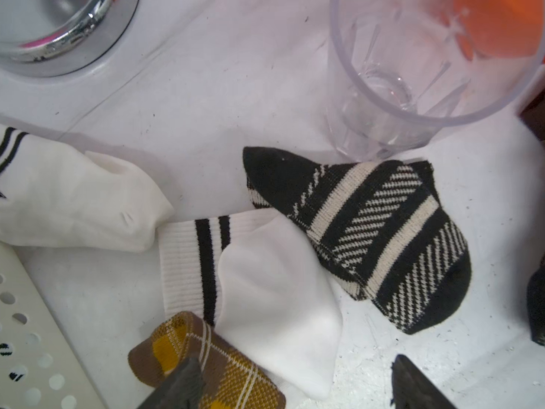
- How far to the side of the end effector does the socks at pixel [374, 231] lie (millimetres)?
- Compared with the fingertips, the socks at pixel [374, 231] sits off to the side by 52 mm to the right.
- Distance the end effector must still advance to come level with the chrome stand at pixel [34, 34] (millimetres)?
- Looking down the gripper's axis, the fingertips are behind the chrome stand at pixel [34, 34] by 136 mm.
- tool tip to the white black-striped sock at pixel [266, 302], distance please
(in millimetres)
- Measured at the fingertips, my distance to the white black-striped sock at pixel [266, 302] is 45 mm.
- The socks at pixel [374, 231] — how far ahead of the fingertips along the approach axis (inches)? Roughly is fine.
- The gripper's remaining advance to be level with the socks at pixel [374, 231] is 3 in.
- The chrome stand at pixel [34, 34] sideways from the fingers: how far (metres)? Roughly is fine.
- The TCP must translate sideways to align with the chrome stand at pixel [34, 34], by 0.16 m to the left.
